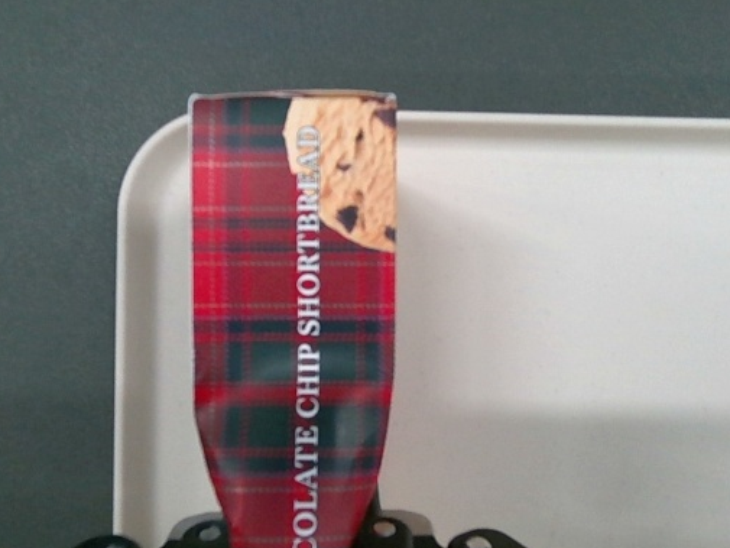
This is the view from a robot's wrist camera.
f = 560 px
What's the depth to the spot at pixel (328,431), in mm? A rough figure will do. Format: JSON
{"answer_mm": 98}
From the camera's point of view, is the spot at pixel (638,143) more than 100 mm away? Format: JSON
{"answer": true}
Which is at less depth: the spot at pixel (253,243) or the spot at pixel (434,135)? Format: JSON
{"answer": "spot at pixel (253,243)"}
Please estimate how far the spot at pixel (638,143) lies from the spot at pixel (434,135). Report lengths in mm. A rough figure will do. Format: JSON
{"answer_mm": 71}
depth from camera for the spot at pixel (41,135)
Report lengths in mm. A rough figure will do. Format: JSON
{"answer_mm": 195}
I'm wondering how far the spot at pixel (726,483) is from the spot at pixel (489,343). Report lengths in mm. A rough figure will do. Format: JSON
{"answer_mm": 97}
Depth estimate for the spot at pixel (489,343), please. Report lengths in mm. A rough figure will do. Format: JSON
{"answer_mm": 196}
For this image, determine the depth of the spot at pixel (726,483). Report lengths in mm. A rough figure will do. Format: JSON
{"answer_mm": 196}
